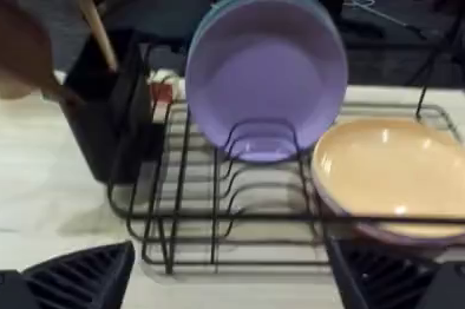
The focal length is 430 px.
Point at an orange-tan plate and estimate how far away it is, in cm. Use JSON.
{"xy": [393, 169], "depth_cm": 46.6}
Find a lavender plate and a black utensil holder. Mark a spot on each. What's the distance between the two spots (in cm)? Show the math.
Lavender plate: pixel (268, 65), depth ≈ 47.6 cm
Black utensil holder: pixel (107, 123), depth ≈ 38.0 cm
Difference in the image plane ≈ 17.2 cm
Depth difference = 47.6 - 38.0 = 9.6 cm
Total distance = sqrt(difference in the image plane^2 + depth difference^2) = sqrt(17.2^2 + 9.6^2) = 19.7 cm
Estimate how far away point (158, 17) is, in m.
1.859
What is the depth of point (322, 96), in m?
0.491
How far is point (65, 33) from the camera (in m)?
1.864
